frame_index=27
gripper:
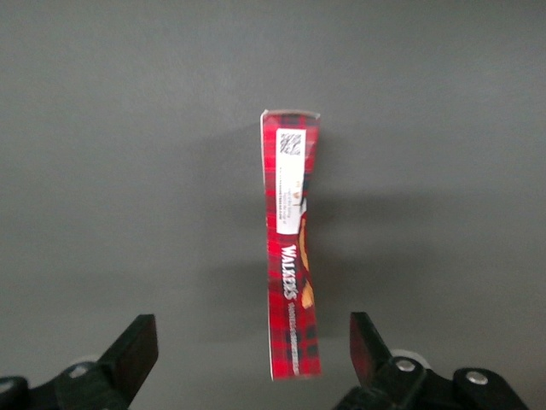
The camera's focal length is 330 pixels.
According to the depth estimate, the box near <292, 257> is 0.25 m from the camera.
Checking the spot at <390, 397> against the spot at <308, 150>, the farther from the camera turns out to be the spot at <308, 150>.
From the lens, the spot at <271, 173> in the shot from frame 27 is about 0.24 m away.
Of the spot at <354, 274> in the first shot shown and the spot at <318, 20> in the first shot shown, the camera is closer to the spot at <318, 20> in the first shot shown.
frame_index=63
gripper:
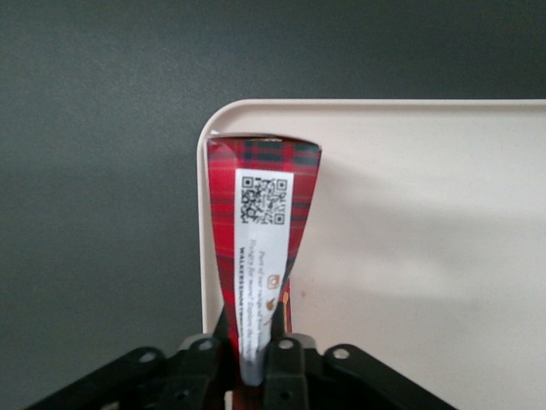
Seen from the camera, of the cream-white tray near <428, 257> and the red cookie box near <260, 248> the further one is the cream-white tray.
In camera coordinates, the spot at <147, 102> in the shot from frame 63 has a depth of 0.22 m.
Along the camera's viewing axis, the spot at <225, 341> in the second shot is 0.12 m out.
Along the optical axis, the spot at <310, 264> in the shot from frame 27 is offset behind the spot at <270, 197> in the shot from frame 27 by 0.11 m.
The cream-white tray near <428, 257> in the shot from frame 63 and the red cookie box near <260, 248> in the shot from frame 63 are 0.16 m apart.
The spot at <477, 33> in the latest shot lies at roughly 0.20 m from the camera.
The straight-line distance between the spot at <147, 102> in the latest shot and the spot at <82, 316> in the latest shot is 0.16 m.
